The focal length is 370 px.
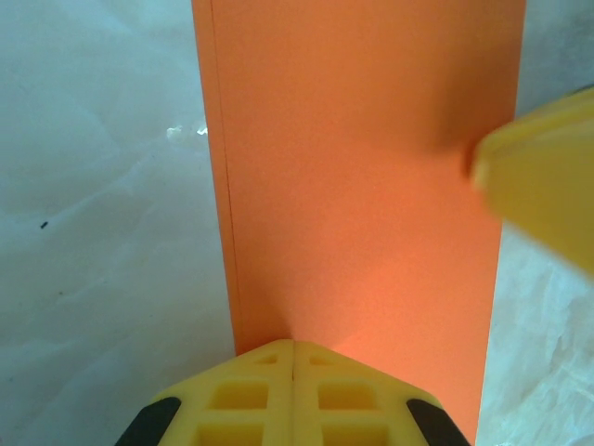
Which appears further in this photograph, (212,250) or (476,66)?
(476,66)

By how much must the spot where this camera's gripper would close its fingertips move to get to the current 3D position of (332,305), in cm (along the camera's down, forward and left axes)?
(-1.3, 0.4, -1.0)

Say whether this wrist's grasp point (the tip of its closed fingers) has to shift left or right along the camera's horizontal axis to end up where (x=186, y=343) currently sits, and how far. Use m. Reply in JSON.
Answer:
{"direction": "left", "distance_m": 0.024}

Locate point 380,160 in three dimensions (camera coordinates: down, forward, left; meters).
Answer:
(-0.017, 0.094, -0.023)

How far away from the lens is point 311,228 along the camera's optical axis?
8.8cm

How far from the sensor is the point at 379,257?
0.102 metres

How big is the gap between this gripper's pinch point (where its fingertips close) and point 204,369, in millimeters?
23

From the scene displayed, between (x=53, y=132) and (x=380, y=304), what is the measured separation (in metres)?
0.089

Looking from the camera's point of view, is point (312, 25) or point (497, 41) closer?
point (312, 25)

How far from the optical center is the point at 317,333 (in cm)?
9.7

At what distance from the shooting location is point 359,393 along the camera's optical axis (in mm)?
71

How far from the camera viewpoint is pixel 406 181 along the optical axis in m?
0.100

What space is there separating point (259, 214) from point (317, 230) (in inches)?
0.65

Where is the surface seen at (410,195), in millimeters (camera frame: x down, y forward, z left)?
(-9, 102, -33)

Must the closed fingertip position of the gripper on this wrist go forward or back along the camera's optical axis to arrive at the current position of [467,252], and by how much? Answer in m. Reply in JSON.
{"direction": "forward", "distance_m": 0.026}

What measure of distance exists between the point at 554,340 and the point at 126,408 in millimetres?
182

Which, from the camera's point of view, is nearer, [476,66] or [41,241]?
[41,241]

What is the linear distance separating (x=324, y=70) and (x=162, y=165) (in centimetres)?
4.1

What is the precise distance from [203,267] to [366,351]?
0.192 feet

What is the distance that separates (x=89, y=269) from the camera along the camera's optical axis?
0.219 feet

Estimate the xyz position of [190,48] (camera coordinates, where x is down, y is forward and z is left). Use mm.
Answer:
(-32, 66, 18)

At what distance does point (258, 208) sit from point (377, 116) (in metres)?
0.038

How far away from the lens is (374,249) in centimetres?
10.0

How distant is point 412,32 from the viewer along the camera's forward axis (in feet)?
0.292

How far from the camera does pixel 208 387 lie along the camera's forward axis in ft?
0.222
